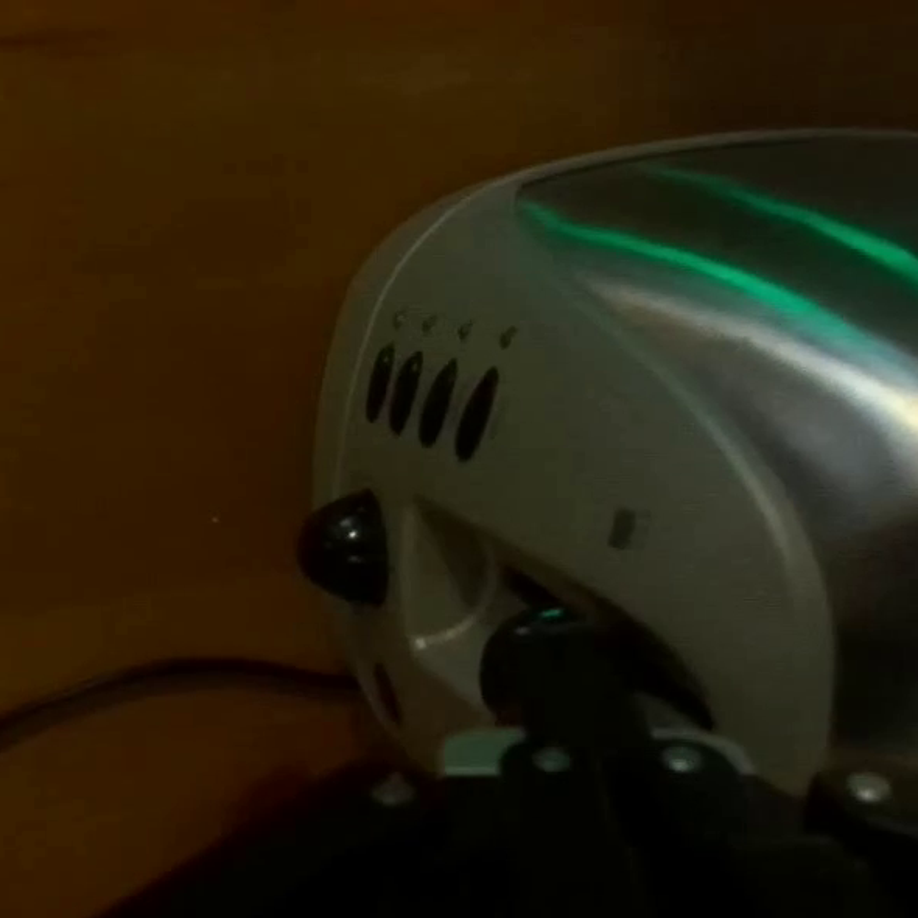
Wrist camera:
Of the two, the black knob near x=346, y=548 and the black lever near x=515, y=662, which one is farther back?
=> black knob
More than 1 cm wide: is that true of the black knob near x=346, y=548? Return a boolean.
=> true
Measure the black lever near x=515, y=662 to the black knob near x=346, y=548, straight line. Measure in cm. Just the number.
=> 9.2
